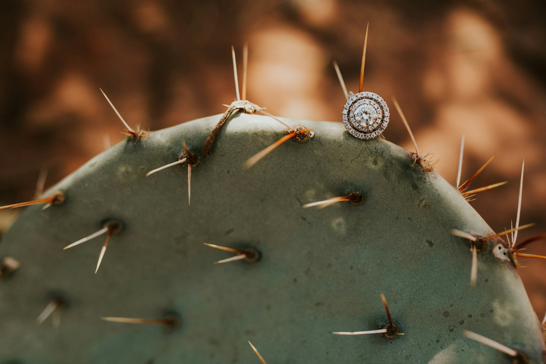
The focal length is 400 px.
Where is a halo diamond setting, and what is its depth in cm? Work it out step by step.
Pixel: (366, 115)
Edges: (359, 138), (372, 92)
Apparent span = sqrt((372 - 359)**2 + (138 - 92)**2) = 48 px
Physical span ~ 1.2 cm
Distance = focal length * physical span / apparent span = 400 * 1.2 / 48 = 10.0 cm
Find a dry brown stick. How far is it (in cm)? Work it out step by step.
Pixel: (217, 130)
Edges: (202, 154), (233, 104)
Apparent span = sqrt((233 - 202)**2 + (154 - 104)**2) = 59 px
Physical span ~ 1.5 cm
Distance = focal length * physical span / apparent span = 400 * 1.5 / 59 = 10.2 cm
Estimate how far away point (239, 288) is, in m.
0.120
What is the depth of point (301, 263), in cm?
11.3
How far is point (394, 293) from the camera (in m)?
0.106
